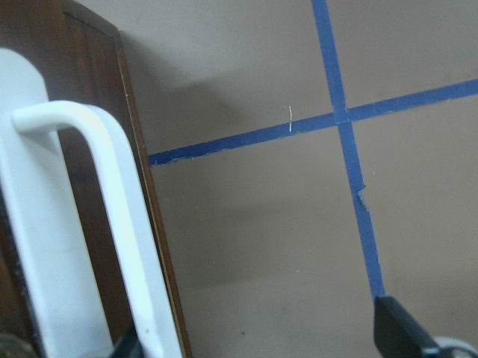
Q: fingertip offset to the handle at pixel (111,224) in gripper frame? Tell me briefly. 5.3 centimetres left, 4.9 centimetres up and 4.6 centimetres back to reach the handle at pixel (111,224).
